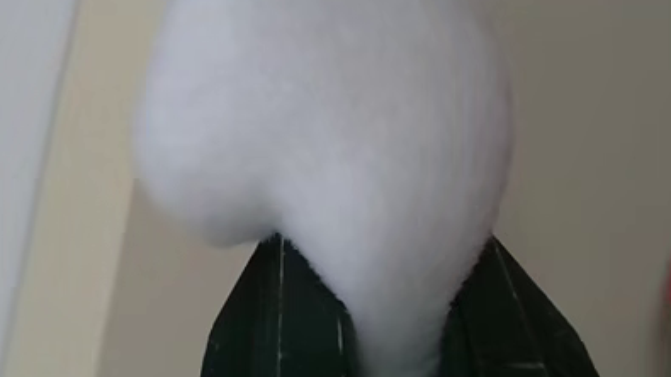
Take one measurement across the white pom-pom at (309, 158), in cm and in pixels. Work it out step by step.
Physical span ≈ 4.0 cm
Edge pixels: (144, 97), (491, 226)
Span in pixels = √((491 − 144)² + (226 − 97)²) = 370 px
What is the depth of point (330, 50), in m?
0.067
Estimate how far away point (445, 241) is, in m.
0.064
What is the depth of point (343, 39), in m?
0.067
